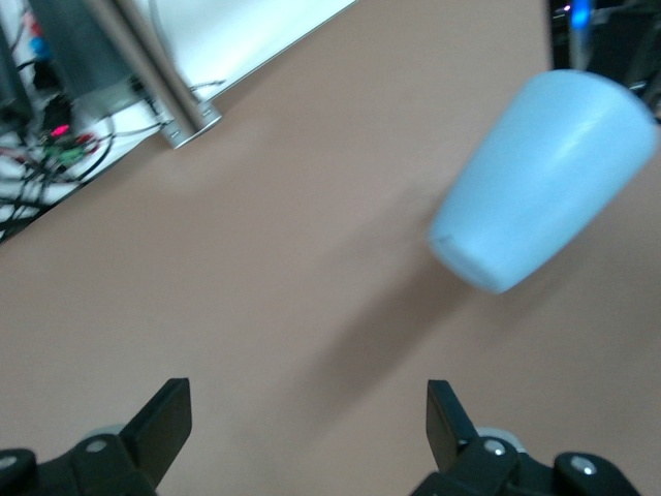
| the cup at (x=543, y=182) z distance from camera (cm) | 19.0 |
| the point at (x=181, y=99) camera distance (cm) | 51.6 |
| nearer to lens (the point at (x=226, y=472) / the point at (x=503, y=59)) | point at (x=226, y=472) |
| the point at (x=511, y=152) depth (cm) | 20.1 |
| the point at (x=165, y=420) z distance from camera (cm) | 12.9 |
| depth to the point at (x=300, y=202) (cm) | 58.3 |
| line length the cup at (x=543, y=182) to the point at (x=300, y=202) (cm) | 42.3 |
